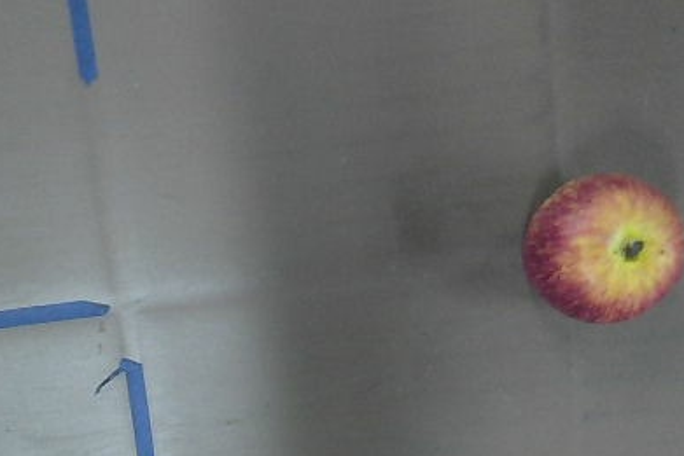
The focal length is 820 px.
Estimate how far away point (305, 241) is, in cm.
43.6
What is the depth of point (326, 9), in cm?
41.3
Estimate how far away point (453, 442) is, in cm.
45.5
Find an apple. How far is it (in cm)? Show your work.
Location: (607, 234)
Opposite edges: (552, 194), (658, 300)
Size in the image = √((658 - 552)² + (300 - 194)²) = 150 px
Real size ≈ 7.0 cm
Distance = focal length · real size / size in the image = 820 · 7.0 / 150 = 38.3 cm
